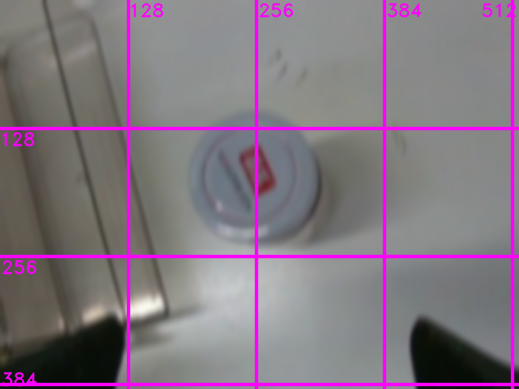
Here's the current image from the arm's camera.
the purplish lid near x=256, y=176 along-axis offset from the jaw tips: 10 centimetres
